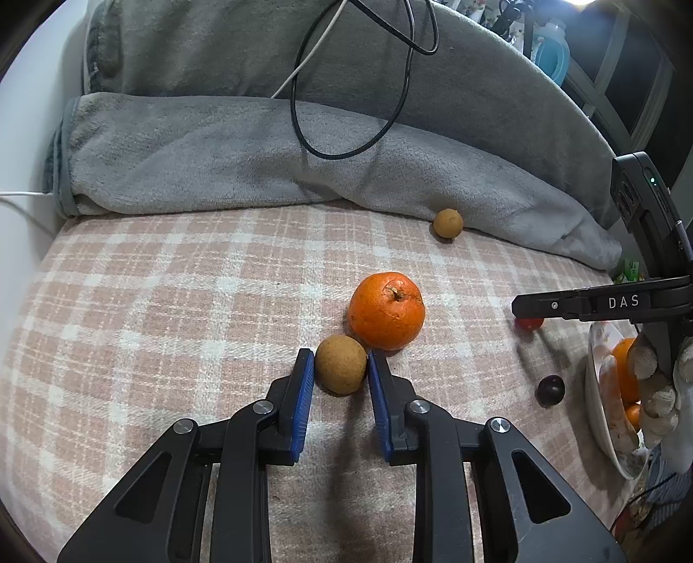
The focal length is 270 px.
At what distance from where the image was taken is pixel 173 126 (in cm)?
14.3

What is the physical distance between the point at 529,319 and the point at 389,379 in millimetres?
149

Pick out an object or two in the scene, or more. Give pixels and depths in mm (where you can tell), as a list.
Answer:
- white bowl (590,380)
- pink checked cloth (173,303): 125 mm
- orange (387,309): 123 mm
- rolled grey blanket (259,160): 167 mm
- brown round fruit (339,364): 113 mm

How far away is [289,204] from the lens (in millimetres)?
194

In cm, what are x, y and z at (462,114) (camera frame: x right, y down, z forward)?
(11.5, -16.5, 19.6)

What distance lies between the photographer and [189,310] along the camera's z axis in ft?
0.41

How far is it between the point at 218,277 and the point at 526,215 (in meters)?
0.31

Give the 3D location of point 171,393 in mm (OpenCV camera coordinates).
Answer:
(-79, 49, 98)

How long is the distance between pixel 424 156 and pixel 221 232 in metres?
0.16

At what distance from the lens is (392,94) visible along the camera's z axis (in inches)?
7.17

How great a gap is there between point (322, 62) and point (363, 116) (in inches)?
2.34

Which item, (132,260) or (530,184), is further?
(530,184)

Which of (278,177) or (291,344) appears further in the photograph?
(278,177)

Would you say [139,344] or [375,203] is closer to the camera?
[139,344]

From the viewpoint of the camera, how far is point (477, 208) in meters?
0.22

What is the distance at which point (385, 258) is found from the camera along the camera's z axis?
0.610 ft

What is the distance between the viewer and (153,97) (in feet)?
0.45

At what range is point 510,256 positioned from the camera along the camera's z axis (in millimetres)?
241
